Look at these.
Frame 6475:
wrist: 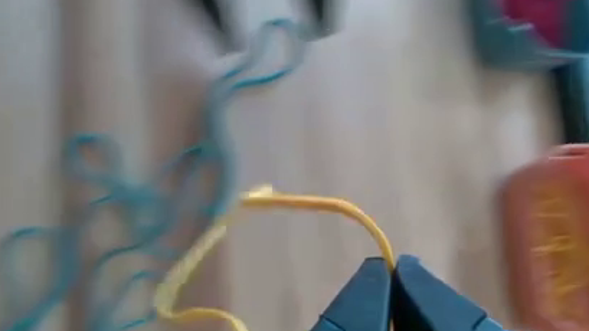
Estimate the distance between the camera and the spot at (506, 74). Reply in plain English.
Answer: 0.407m from the camera.
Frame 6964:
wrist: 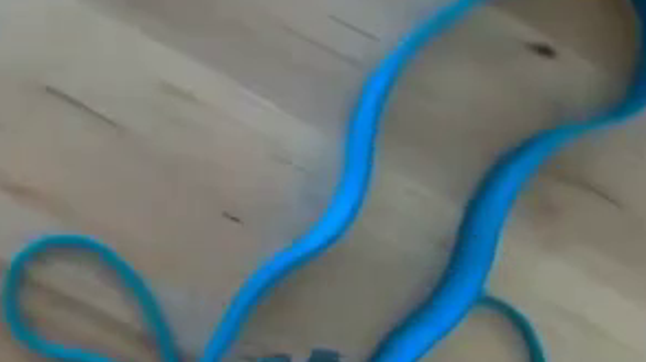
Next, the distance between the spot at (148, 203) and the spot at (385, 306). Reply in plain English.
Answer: Best guess: 0.058m.
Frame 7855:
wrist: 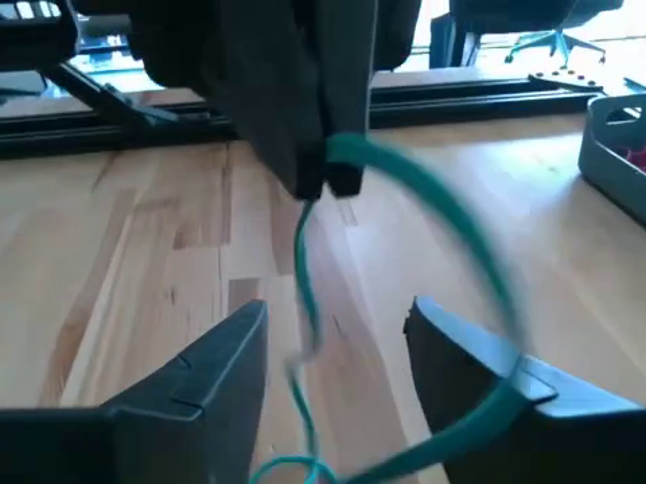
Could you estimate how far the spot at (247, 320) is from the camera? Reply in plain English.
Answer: Approximately 0.087m.
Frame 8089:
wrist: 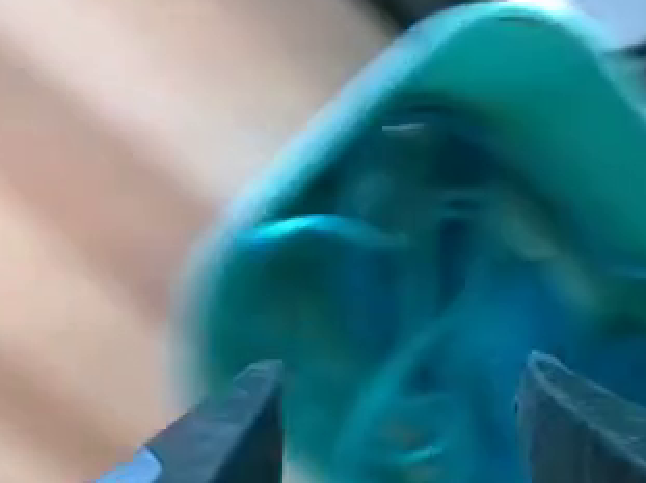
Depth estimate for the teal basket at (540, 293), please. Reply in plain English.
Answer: Around 0.165m.
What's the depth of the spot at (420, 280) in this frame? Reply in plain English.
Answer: 0.159m, roughly.
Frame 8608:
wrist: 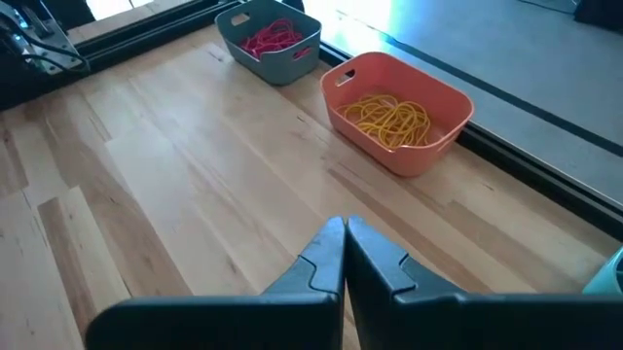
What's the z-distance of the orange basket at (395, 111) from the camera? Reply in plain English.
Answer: 0.368m.
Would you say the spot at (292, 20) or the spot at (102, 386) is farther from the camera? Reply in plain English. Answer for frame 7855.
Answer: The spot at (102, 386) is more distant.
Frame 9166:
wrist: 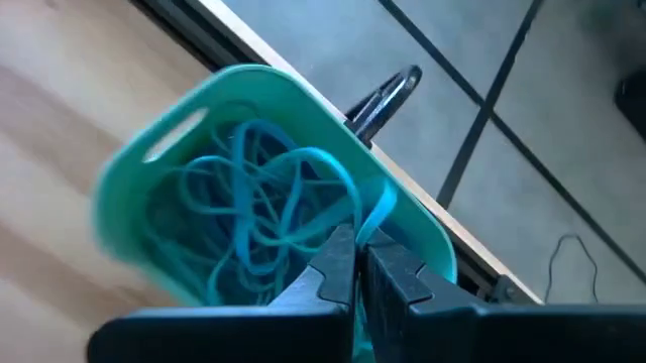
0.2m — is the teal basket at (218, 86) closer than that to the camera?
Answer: yes
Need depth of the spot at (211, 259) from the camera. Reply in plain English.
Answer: The depth is 0.159m.
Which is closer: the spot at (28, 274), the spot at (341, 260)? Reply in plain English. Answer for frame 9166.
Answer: Pretty sure it's the spot at (341, 260).
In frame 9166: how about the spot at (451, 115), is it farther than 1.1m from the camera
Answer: yes
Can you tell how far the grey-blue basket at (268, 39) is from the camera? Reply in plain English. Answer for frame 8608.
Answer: Close to 0.468m.
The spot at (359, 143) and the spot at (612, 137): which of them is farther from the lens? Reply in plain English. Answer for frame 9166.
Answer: Looks like the spot at (612, 137).
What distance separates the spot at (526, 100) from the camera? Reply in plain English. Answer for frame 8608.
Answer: Roughly 1.647m.
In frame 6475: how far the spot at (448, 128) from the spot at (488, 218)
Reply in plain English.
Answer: I get 0.081m.
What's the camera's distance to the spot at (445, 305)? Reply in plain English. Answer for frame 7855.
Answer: 0.277m, roughly.
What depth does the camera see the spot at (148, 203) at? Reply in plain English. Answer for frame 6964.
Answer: 0.154m, roughly.
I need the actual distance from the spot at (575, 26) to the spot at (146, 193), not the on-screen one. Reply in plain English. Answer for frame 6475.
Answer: Approximately 0.378m.
